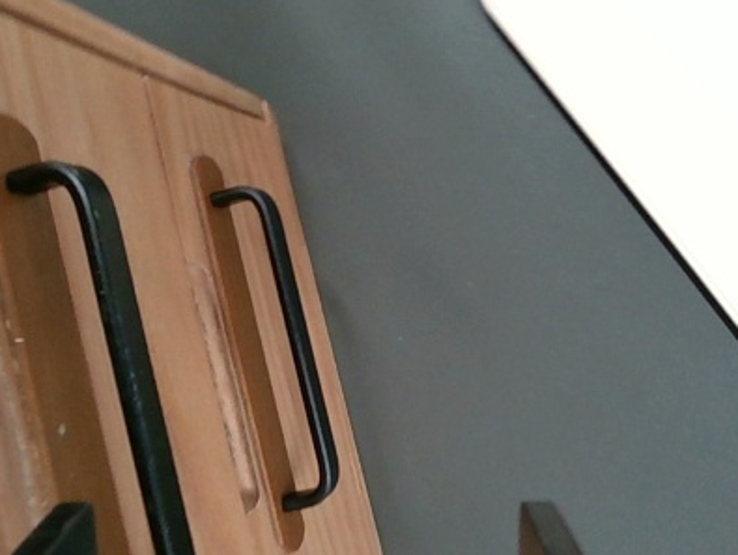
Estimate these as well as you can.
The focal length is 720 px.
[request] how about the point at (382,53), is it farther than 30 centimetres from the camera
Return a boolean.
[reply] True
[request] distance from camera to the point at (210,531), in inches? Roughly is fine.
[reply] Around 12 inches.
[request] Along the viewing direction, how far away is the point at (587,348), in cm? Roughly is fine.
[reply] Around 45 centimetres.
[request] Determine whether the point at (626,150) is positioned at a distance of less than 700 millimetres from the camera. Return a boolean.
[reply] True
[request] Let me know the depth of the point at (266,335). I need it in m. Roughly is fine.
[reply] Around 0.40 metres.
